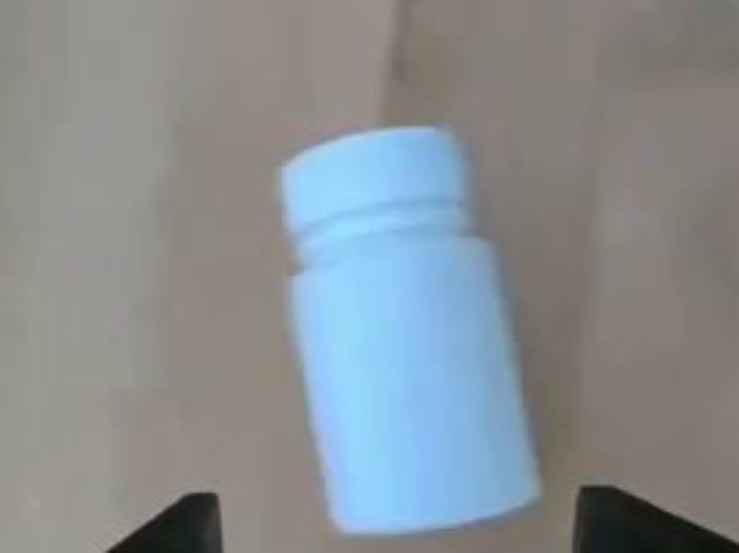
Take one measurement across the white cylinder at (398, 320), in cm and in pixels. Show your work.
Actual size ≈ 7.1 cm
Endpoints: (362, 136), (440, 525)
Size in pixels = √((440 - 362)² + (525 - 136)²) = 397 px
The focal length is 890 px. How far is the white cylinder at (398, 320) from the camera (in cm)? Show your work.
Depth = focal length · actual size / size in pixels = 890 · 7.1 / 397 = 15.9 cm
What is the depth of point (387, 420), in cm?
15.6
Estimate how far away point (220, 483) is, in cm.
19.6
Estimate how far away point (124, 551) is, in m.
0.087
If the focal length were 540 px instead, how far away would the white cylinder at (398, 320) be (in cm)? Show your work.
Depth = focal length · actual size / size in pixels = 540 · 7.1 / 397 = 9.7 cm
